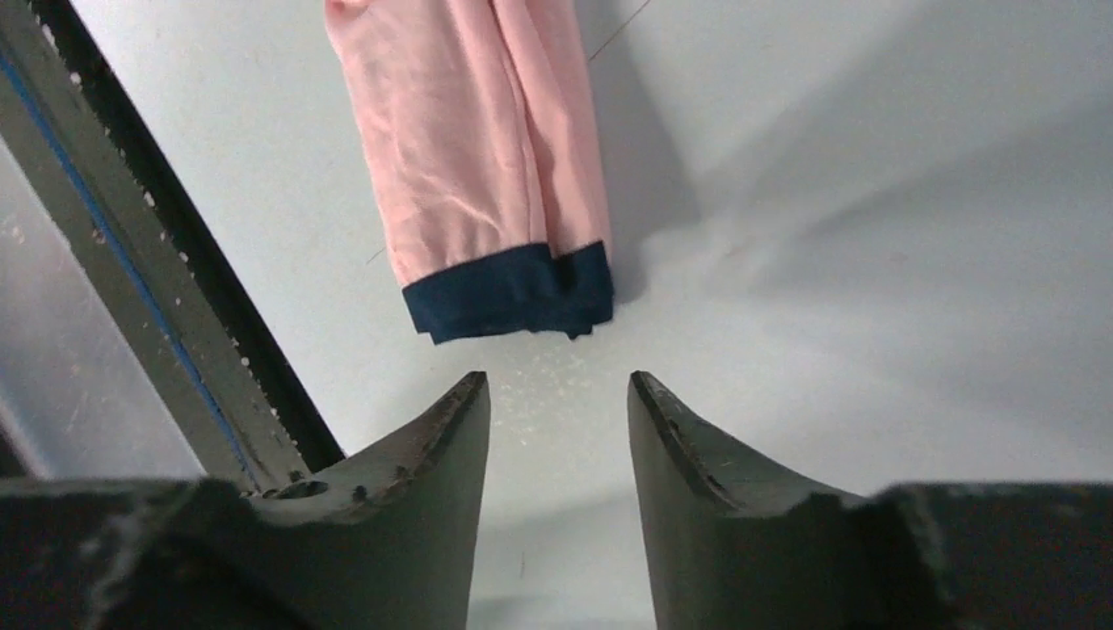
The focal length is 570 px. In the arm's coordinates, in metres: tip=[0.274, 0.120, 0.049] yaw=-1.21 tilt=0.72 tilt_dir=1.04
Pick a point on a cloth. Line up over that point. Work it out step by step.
Cloth: at (465, 68)
Spot straight below the gripper: (623, 331)
Gap right in the picture ~ -0.049 m
Gap up in the picture ~ 0.080 m
Picture right, in the arm's axes = (cos(yaw), sin(yaw)) = (cos(-1.21), sin(-1.21)) = (0.353, -0.936)
Picture up, in the arm's axes = (-sin(yaw), cos(yaw)) = (0.936, 0.353)
Move = gap right * picture right + gap up * picture up = -0.049 * (0.353, -0.936) + 0.080 * (0.936, 0.353) = (0.058, 0.074) m
New position = tip + move = (0.274, 0.120) + (0.058, 0.074) = (0.332, 0.194) m
Distance to move = sqrt(0.058**2 + 0.074**2) = 0.094 m
Lined up already (within 0.02 m)? 0.094 >= 0.02, so no
